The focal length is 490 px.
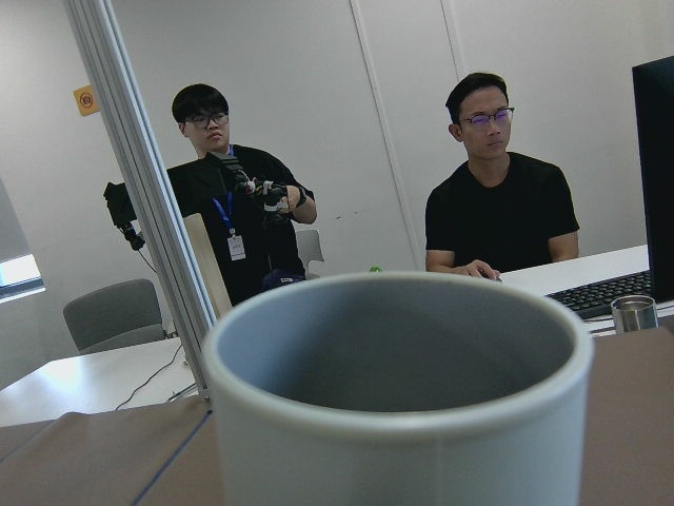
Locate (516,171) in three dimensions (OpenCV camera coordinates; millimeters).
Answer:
(573, -257, 1566)

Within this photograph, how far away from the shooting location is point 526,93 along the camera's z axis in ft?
7.736

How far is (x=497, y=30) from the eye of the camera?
231.8cm

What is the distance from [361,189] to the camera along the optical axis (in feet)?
8.626

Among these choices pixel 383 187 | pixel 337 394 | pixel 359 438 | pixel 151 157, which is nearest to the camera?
pixel 359 438

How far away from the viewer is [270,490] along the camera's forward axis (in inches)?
3.31

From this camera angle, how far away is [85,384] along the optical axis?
147.7 cm

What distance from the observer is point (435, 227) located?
1.643 m

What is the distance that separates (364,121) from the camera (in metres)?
2.545

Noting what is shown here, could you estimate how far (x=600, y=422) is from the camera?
0.515 meters

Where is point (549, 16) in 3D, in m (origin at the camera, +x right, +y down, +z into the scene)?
(0.981, -1.092, 2.259)

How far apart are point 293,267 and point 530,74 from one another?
1.493 metres

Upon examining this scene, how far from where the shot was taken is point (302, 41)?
2509mm

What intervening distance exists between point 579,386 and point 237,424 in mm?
63

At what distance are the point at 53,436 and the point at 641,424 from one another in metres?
0.935

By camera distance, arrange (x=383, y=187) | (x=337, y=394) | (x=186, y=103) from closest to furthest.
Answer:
(x=337, y=394)
(x=186, y=103)
(x=383, y=187)

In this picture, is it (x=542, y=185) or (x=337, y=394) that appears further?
(x=542, y=185)

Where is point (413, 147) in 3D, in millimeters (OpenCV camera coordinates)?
(389, -540, 2526)

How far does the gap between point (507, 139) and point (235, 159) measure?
0.854 m

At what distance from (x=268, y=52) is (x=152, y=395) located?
1.941 m

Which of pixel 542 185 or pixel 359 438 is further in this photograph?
pixel 542 185

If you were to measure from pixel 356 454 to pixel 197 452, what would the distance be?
696 millimetres

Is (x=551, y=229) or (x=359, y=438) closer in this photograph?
(x=359, y=438)
